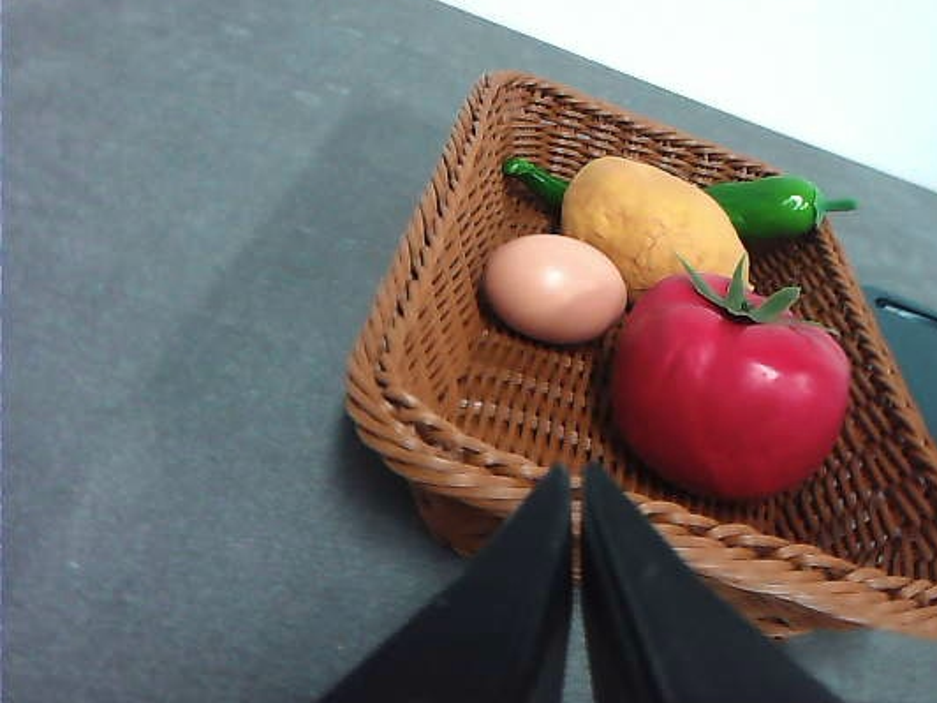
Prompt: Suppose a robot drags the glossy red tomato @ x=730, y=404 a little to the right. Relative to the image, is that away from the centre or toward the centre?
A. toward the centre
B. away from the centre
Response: B

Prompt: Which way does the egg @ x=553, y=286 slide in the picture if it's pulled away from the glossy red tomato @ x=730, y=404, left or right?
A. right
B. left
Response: B

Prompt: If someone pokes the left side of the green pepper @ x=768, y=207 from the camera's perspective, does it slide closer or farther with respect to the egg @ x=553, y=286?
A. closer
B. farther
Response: B

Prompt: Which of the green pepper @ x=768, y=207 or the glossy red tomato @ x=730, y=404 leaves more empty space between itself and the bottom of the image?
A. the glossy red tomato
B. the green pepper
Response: B

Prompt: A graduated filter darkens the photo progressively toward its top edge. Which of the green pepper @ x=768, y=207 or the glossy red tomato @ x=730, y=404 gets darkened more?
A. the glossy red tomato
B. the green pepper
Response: B

